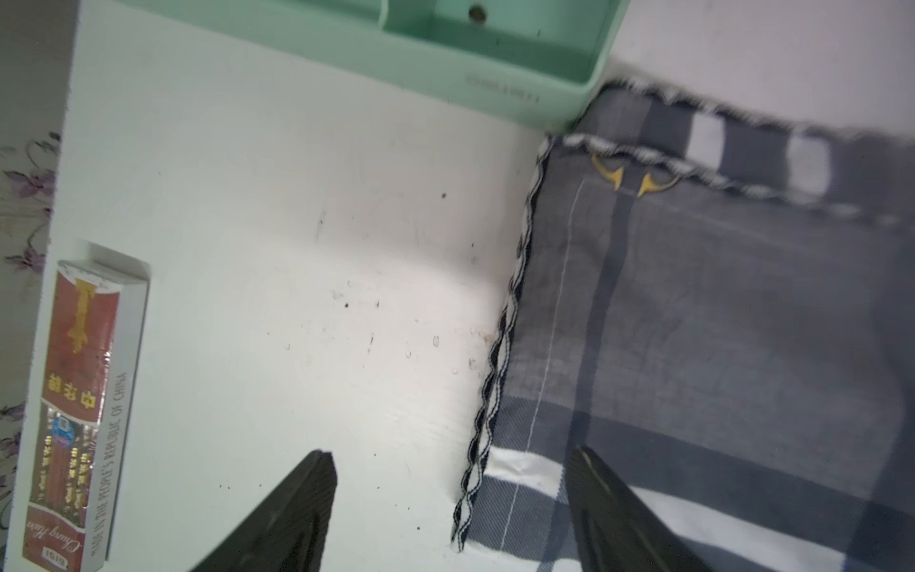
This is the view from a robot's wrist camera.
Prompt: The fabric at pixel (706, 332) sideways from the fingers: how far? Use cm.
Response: 11.6 cm right, roughly.

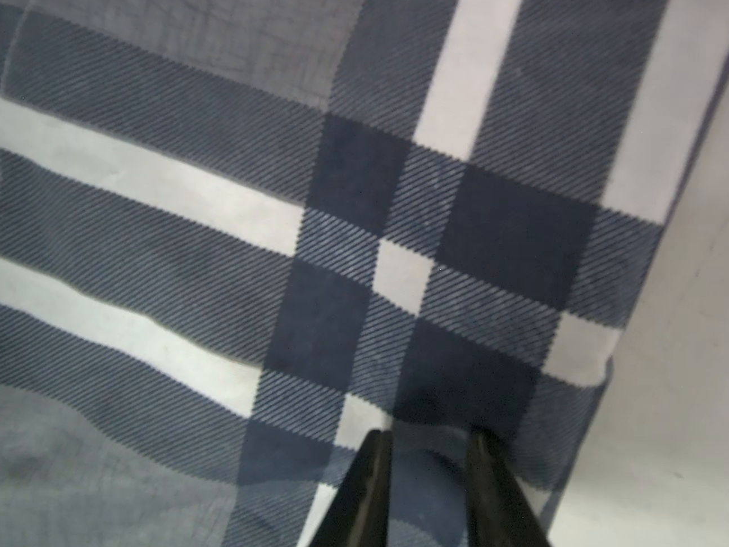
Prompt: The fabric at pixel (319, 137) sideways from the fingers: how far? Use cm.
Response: 2.5 cm left, roughly.

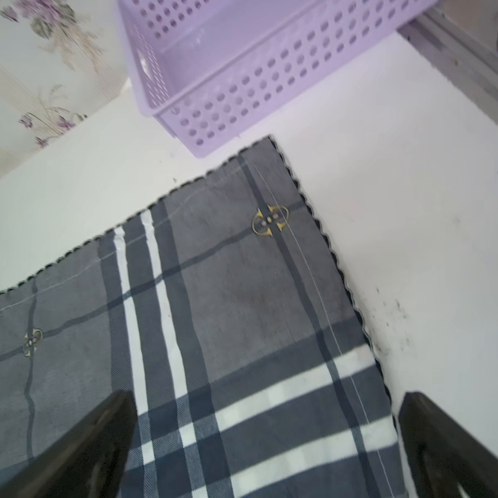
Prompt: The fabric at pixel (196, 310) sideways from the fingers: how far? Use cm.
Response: 6.1 cm left, roughly.

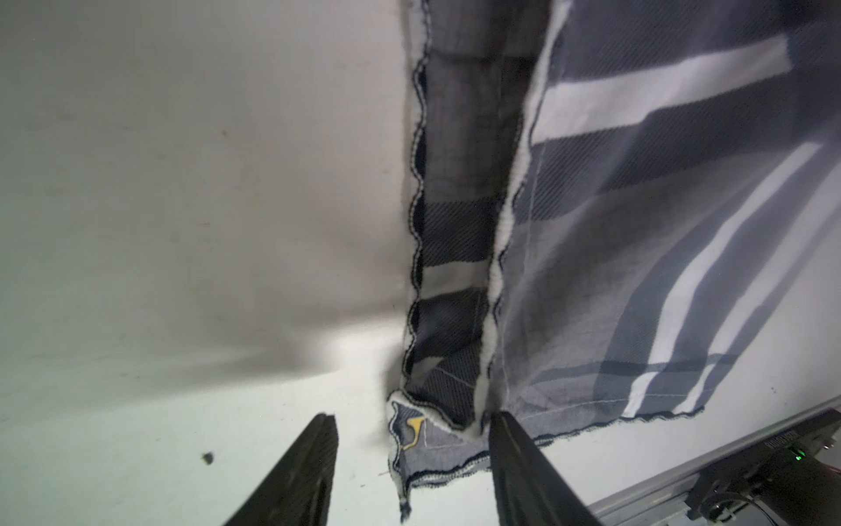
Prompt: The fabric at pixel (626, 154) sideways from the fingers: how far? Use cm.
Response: 6.4 cm right, roughly.

